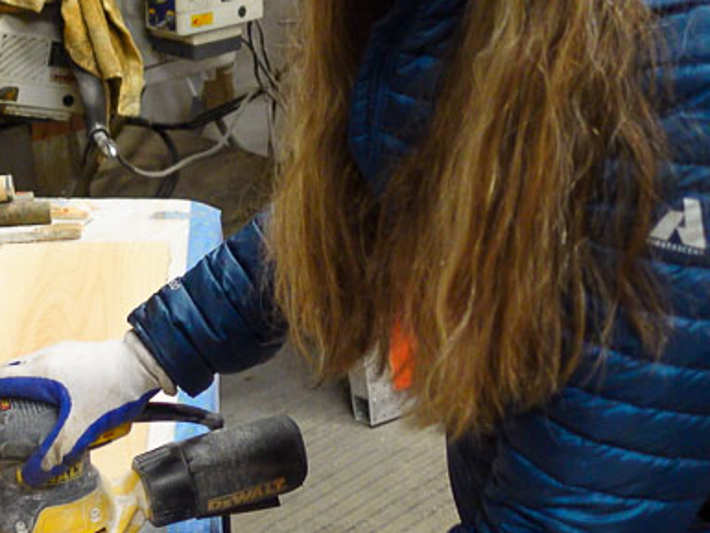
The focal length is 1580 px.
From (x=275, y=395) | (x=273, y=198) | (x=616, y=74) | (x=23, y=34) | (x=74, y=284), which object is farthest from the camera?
(x=275, y=395)

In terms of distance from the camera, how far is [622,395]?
2.63 ft

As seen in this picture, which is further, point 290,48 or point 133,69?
point 133,69

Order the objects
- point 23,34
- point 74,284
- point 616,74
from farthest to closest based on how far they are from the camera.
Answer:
point 23,34 > point 74,284 > point 616,74

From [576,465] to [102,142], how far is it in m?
1.85

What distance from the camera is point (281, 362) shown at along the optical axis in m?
3.08

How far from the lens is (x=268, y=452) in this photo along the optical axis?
1.18m

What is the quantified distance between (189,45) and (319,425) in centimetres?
71

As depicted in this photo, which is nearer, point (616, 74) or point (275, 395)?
point (616, 74)

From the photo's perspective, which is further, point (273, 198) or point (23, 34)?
point (23, 34)

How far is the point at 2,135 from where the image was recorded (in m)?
3.10

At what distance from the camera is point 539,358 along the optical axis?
812mm

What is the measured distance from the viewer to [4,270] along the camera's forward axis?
161cm

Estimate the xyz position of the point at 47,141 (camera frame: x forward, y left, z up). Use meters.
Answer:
(3.11, 0.61, 0.25)

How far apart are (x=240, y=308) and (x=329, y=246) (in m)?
0.23

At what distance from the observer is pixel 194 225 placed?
1730 mm

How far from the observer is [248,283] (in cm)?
122

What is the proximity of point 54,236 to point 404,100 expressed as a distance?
870 mm

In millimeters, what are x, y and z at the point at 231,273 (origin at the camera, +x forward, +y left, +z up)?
(1223, 95, -6)

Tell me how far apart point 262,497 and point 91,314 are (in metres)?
0.38

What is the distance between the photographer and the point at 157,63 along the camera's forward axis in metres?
2.68

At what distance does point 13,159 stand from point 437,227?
7.83ft

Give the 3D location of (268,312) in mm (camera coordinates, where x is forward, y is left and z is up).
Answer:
(1224, 67, -36)
